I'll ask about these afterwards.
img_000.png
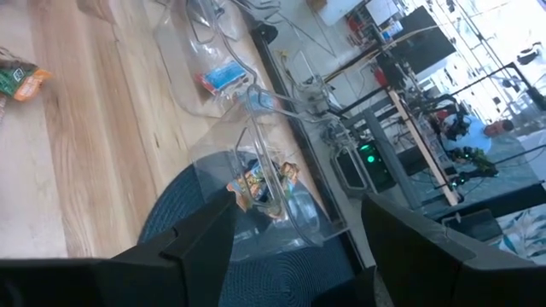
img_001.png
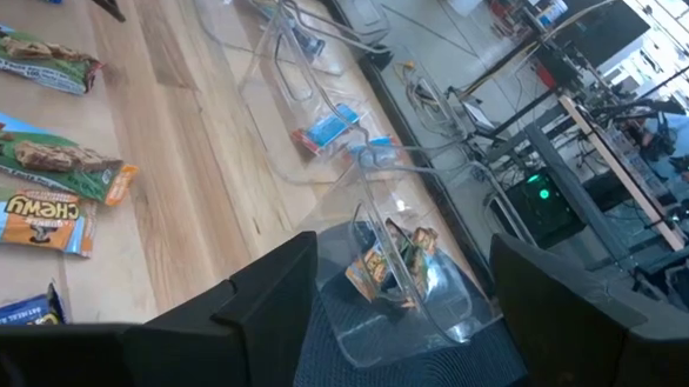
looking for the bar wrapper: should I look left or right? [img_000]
left

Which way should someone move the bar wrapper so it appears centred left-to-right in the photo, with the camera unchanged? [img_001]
right

